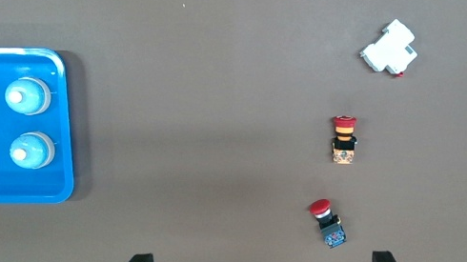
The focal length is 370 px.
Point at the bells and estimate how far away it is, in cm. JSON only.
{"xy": [27, 97], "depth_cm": 59.4}
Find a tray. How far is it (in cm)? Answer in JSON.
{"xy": [65, 131], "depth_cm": 61.1}
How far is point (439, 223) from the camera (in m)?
0.650
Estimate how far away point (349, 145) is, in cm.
61.0
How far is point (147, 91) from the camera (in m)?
0.632
